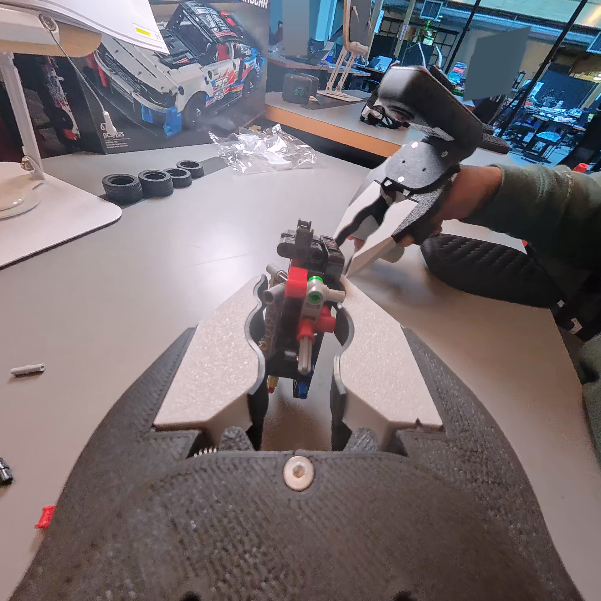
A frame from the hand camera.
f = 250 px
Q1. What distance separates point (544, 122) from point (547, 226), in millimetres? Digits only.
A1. 6786

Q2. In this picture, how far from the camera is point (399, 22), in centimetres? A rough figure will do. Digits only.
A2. 497

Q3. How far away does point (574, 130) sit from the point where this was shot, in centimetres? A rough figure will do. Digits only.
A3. 433

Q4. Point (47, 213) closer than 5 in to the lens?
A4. No.

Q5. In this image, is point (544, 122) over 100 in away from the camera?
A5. Yes.

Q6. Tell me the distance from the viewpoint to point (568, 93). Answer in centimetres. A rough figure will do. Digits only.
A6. 458

